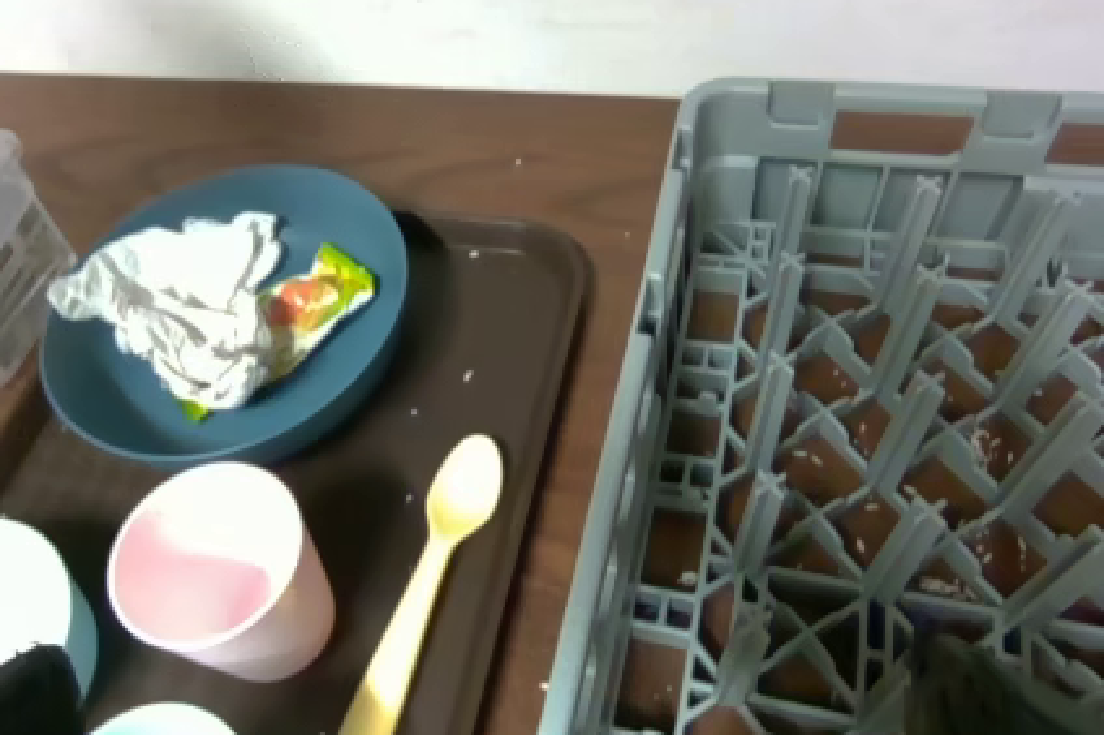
[request] Estimate the pink cup's real width, not how big it looks in the image. I need it in cm.
[reply] roughly 9.0 cm
[request] What's the depth of the grey rack in this frame? I need it in cm.
[reply] roughly 38.2 cm
[request] Guess how far the pink cup is from the lens. I need it in cm.
[reply] roughly 36.3 cm
